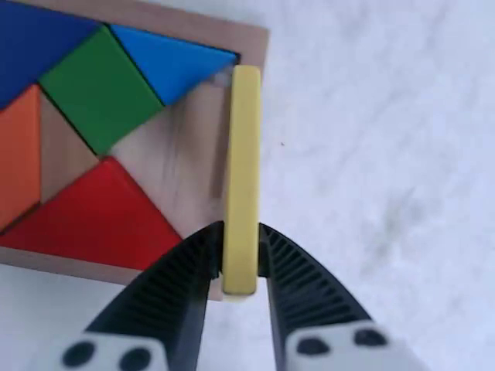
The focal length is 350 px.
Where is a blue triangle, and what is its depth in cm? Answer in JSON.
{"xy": [175, 62], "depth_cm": 14.5}
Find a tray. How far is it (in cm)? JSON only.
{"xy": [251, 46], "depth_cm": 14.5}
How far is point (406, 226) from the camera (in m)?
0.17
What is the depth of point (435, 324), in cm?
18.5
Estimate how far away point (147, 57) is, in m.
0.14
